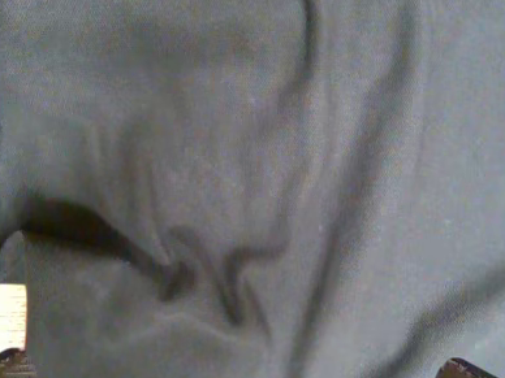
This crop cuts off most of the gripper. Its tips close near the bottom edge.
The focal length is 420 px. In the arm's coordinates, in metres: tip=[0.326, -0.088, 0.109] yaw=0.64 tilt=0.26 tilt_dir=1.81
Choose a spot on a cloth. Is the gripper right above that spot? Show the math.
Cloth: at (301, 186)
Where the gripper would land: (210, 241)
Offset right in the image ≈ 0.044 m
Offset up in the image ≈ 0.027 m
Image right, in the arm's axes = (cos(yaw), sin(yaw)) = (cos(0.64), sin(0.64)) = (0.802, 0.597)
Image up, in the arm's axes = (-sin(yaw), cos(yaw)) = (-0.597, 0.802)
Move = offset right × image right + offset up × image up = 0.044 × (0.802, 0.597) + 0.027 × (-0.597, 0.802) = (0.019, 0.048) m
New position = tip + move = (0.326, -0.088) + (0.019, 0.048) = (0.345, -0.040) m
Length of the move = √(0.019² + 0.048²) = 0.052 m
Lined up (within 0.02 m)? 0.052 ≥ 0.02, so no
